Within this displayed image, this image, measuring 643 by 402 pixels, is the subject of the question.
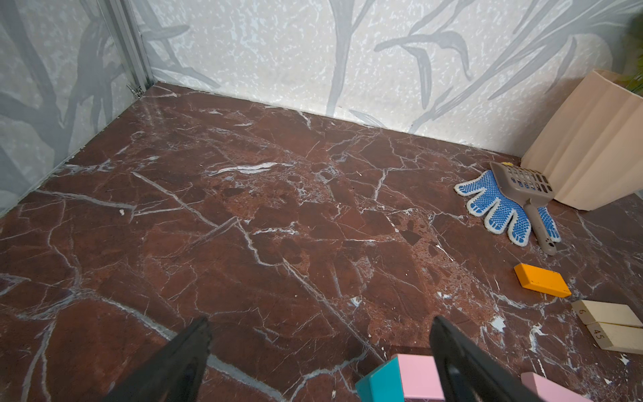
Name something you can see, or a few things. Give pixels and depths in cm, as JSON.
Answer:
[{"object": "teal block", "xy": [379, 384], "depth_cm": 17.5}]

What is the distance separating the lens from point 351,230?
307 mm

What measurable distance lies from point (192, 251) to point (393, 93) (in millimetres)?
470

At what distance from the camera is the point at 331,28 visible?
414 millimetres

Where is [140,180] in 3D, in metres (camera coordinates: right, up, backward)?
(-0.232, 0.024, -0.291)

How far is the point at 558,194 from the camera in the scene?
0.436m

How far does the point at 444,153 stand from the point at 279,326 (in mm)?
457

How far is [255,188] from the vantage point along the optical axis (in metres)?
0.320

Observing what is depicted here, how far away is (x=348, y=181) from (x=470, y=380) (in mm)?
309

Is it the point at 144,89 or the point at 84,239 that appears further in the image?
the point at 144,89

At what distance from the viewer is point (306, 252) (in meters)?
0.273

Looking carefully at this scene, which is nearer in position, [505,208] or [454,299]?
[454,299]

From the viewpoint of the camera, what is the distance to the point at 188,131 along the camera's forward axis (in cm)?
36.7

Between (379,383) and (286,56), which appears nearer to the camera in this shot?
(379,383)

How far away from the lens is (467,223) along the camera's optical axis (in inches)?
14.17

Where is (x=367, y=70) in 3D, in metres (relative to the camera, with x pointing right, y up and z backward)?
(0.096, 0.247, -0.460)

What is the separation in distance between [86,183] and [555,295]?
2.031 ft

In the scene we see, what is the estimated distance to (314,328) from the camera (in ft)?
0.729
